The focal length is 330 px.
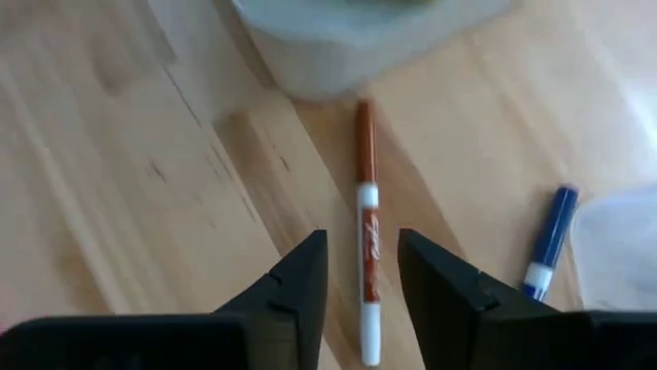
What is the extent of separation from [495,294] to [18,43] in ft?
0.83

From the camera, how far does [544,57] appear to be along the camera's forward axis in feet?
0.65

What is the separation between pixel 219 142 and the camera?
180 mm

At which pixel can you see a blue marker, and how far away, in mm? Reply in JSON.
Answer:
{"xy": [549, 242], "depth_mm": 175}

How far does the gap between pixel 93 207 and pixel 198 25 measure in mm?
114

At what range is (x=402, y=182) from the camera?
0.18 meters

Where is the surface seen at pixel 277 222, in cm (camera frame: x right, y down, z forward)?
(-3.0, 2.0, 17.7)

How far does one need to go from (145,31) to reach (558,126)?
24.4cm

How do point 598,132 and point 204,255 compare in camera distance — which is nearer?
point 204,255

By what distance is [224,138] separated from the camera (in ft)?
0.59

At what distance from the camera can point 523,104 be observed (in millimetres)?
193

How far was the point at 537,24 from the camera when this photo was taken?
0.20 m

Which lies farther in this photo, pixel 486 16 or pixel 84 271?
pixel 486 16

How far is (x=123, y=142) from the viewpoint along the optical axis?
17.7 centimetres

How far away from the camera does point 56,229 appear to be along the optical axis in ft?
0.56

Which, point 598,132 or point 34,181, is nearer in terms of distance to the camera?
point 34,181

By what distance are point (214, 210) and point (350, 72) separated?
100 mm

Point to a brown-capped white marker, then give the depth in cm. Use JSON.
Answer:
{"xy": [366, 231], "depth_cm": 17.1}

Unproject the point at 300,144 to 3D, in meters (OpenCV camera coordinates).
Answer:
(-0.018, -0.022, 0.183)
